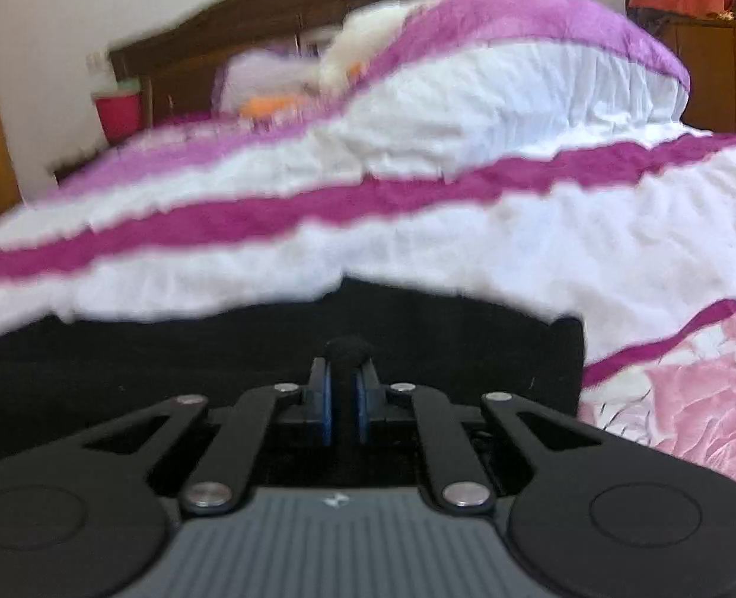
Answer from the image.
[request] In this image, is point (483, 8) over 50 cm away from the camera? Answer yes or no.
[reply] Yes
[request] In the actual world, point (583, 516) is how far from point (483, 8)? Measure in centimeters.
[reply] 100.1 cm or so.
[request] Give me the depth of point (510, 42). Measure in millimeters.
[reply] Somewhere near 617 mm.
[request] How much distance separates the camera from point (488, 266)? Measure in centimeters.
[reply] 27.8 cm.
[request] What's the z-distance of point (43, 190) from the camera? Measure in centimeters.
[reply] Its depth is about 203.7 cm.
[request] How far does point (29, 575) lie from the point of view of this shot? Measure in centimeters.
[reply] Roughly 3.3 cm.
